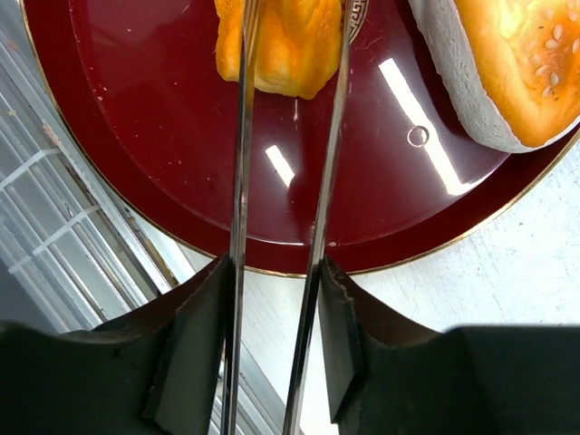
<question>What's the range from the camera to the spot at pixel (311, 371)?
(a) 18 inches (b) 10 inches</question>
<answer>b</answer>
<question>What's the camera's distance to the spot at pixel (196, 370)?
(a) 7 inches (b) 14 inches (c) 2 inches (d) 3 inches</question>
<answer>d</answer>
<question>Depth estimate for the spot at pixel (206, 401), please.
(a) 15 inches (b) 4 inches (c) 8 inches</question>
<answer>b</answer>
